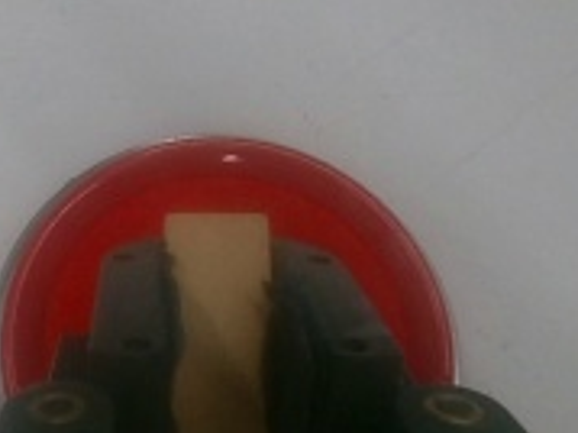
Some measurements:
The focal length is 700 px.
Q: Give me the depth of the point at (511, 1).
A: The depth is 7.2 in.
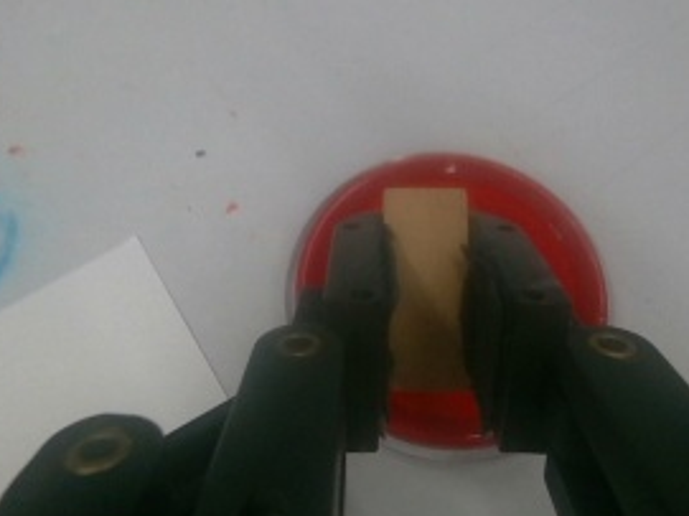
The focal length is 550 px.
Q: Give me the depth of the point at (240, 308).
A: The depth is 5.9 in.
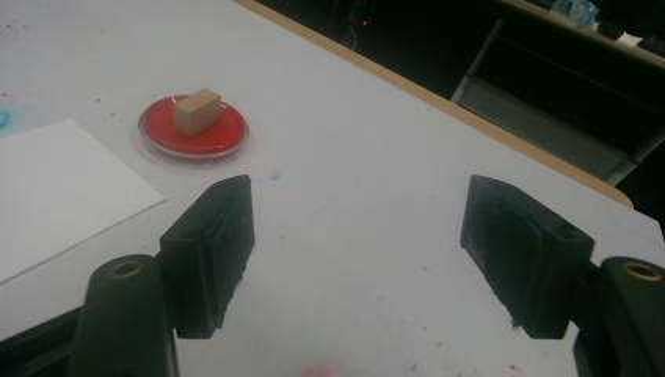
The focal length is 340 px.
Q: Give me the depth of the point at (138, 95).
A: The depth is 11.6 in.
